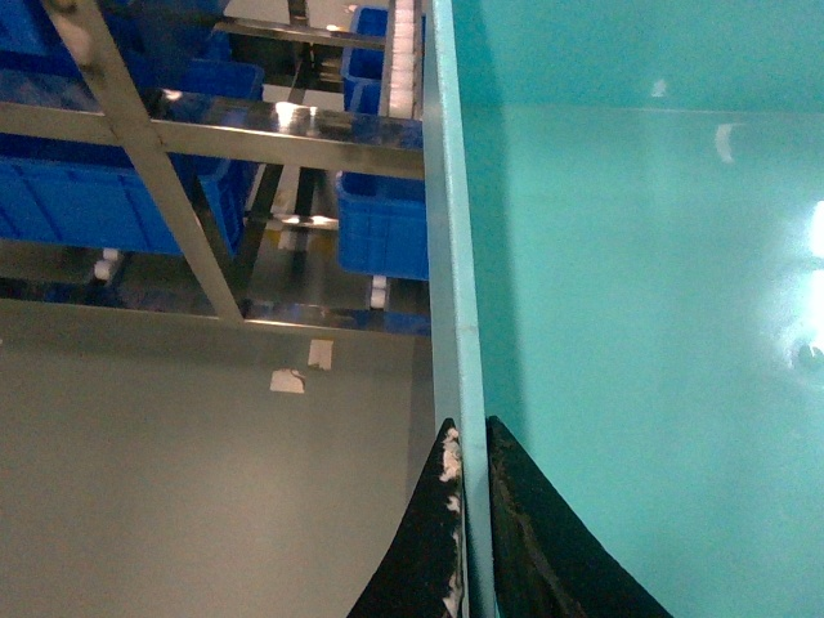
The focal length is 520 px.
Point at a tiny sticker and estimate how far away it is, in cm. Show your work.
Pixel: (287, 380)
Edges: (271, 381), (304, 381)
Size in the image = 304 - 271 = 33 px
Real size ≈ 6.5 cm
Distance = focal length · real size / size in the image = 520 · 6.5 / 33 = 102.4 cm
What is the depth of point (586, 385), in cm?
18.8
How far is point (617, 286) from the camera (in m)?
0.20
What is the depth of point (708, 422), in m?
0.19
